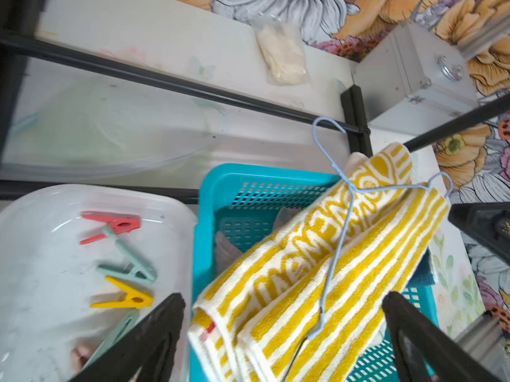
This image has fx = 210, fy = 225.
Query: From the end effector's own viewpoint, up or down to point at the yellow-striped towel at column 245, row 317?
1: up 2: down
Result: 2
Query: Does the hand's line of travel pass the teal basket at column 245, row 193 at a distance of 3cm or less?
1: Yes 2: No
Result: 2
Query: Left or right of the gripper: the yellow-striped towel at column 245, row 317?
1: left 2: right
Result: 1
Query: If we only count the gripper's forward direction, how far is the white tray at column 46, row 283 from the fingertips?
1: 8.8cm 2: 17.8cm
Result: 1
Query: Need to know: does aligning with the red clothespin require a leftward move of the jaws?
1: No 2: Yes
Result: 2
